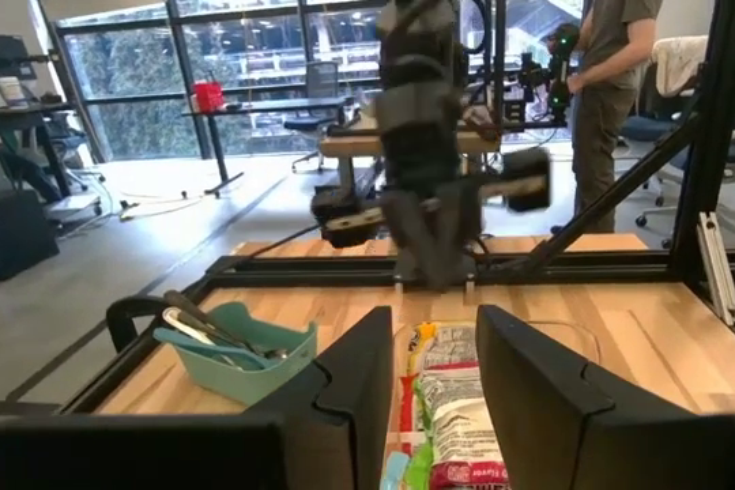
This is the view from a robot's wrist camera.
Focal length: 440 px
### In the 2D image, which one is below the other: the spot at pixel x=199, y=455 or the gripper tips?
The spot at pixel x=199, y=455

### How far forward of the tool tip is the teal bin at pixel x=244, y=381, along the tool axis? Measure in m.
~0.27 meters

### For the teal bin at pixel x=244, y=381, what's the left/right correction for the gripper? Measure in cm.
Left by 17 centimeters

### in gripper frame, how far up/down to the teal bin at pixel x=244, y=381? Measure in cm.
Down by 22 centimeters

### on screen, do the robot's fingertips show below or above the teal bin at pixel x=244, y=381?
Above

